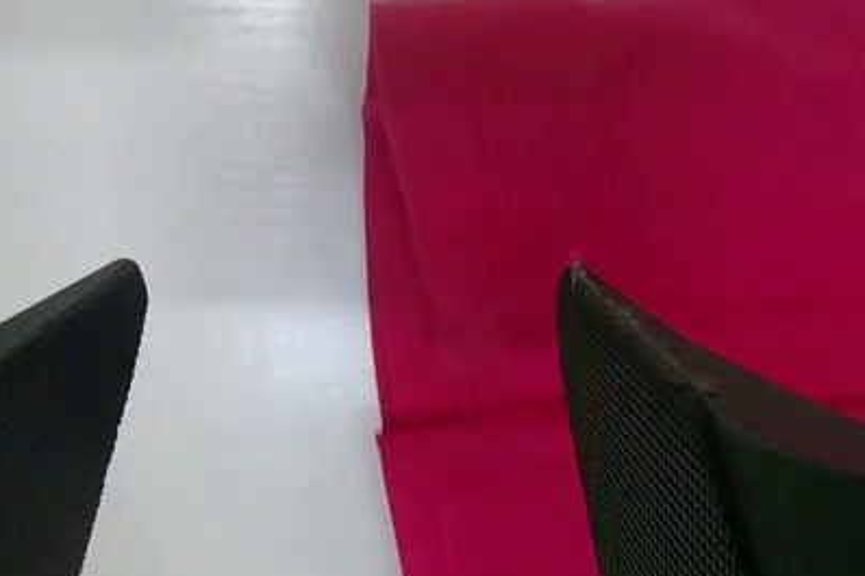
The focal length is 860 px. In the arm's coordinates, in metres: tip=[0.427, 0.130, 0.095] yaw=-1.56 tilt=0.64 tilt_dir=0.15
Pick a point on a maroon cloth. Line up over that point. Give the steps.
Maroon cloth: at (816, 168)
Spot straight below the gripper: (386, 173)
Gap right in the image ≈ 0.106 m
Gap up in the image ≈ 0.007 m
Image right, in the arm's axes = (cos(yaw), sin(yaw)) = (cos(-1.56), sin(-1.56)) = (0.011, -1.000)
Image up, in the arm's axes = (-sin(yaw), cos(yaw)) = (1.000, 0.011)
Move = gap right × image right + gap up × image up = 0.106 × (0.011, -1.000) + 0.007 × (1.000, 0.011) = (0.008, -0.106) m
New position = tip + move = (0.427, 0.130) + (0.008, -0.106) = (0.435, 0.024) m
Distance to move = √(0.008² + (-0.106)²) = 0.106 m
Lined up already (within 0.02 m)? 0.106 ≥ 0.02, so no
